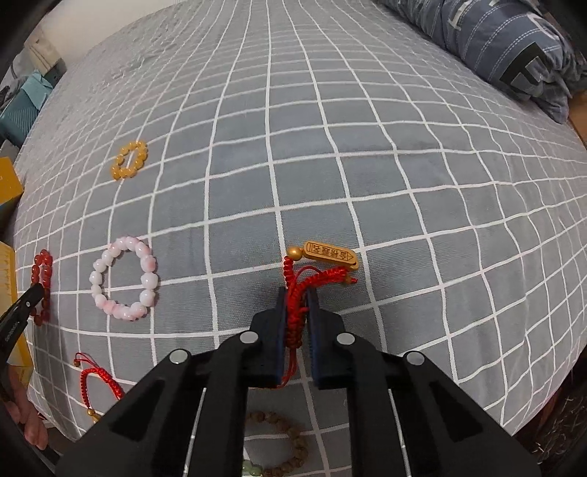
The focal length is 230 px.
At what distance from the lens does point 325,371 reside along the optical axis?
0.061m

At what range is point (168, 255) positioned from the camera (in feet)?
0.450

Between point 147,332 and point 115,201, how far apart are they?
0.404ft

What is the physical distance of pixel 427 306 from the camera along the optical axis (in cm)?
12.3

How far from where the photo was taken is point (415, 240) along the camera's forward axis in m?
0.139

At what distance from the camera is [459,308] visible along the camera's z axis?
0.121m

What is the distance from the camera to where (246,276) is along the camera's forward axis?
5.24 inches

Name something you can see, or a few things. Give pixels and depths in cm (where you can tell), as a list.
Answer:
- red cord bracelet [297, 308]
- brown bead bracelet [290, 444]
- pink bead bracelet [125, 279]
- gold tag [330, 254]: 11.4 cm
- yellow bead bracelet [130, 159]

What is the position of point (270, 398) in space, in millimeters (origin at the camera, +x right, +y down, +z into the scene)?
(-17, 92, 107)

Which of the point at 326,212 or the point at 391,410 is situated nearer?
the point at 391,410

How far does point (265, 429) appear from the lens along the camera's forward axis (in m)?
0.099

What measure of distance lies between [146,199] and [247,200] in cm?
9.1

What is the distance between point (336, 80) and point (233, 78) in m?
0.122

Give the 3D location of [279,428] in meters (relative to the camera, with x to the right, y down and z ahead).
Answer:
(-0.013, 0.111, 0.099)

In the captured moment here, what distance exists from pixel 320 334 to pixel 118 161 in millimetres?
249

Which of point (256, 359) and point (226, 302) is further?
point (226, 302)

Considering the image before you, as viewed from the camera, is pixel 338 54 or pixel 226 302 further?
pixel 338 54

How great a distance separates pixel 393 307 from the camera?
0.125 meters
